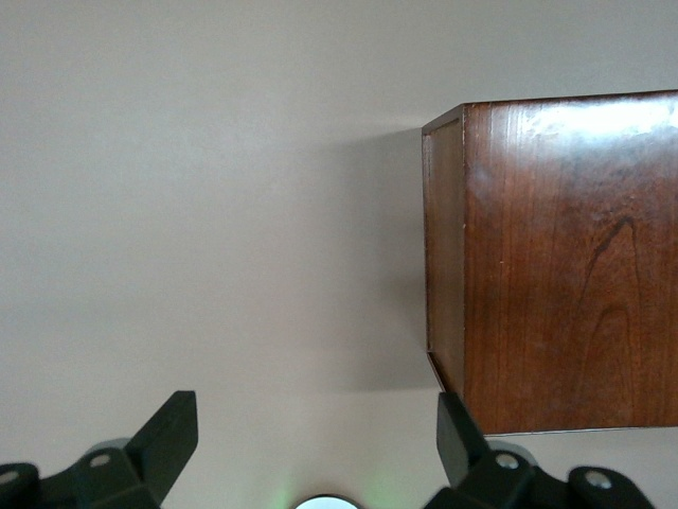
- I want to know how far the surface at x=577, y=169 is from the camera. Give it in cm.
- 38.5 cm.
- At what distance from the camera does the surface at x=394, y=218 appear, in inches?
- 24.0 in.
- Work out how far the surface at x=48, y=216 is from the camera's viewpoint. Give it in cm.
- 61.4 cm.
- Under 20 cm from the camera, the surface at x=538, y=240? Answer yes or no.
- No.
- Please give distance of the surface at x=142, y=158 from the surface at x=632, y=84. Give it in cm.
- 70.3 cm.
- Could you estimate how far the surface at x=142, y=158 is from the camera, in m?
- 0.596 m.
